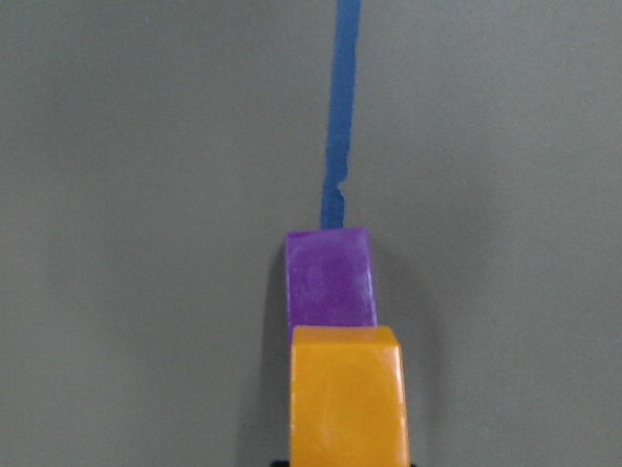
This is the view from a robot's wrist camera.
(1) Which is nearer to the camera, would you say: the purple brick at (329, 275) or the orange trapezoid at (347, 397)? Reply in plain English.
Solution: Comparing the purple brick at (329, 275) and the orange trapezoid at (347, 397), the smaller distance from the camera belongs to the orange trapezoid.
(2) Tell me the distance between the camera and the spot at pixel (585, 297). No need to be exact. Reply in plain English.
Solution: The distance between the lens and the spot at pixel (585, 297) is 0.20 m.
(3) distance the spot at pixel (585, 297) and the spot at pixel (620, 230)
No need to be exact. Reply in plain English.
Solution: distance from the spot at pixel (585, 297) to the spot at pixel (620, 230) is roughly 0.03 m
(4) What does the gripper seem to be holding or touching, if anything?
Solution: An orange block
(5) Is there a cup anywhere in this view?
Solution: No, there is no cup in view.
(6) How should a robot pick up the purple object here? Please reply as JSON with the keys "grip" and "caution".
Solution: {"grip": "Close the fingers on its two opposite long sides", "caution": "Avoid bumping it with the orange block that partly hides it"}
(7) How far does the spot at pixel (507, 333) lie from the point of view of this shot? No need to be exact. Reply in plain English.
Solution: Seen from the camera, the spot at pixel (507, 333) lies at a depth of 0.20 m.
